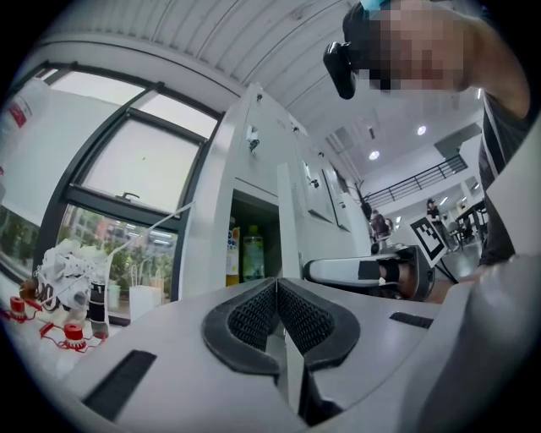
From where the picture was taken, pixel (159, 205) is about 680 mm away.
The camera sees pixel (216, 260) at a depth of 194 mm.
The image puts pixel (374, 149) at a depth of 3622 mm.
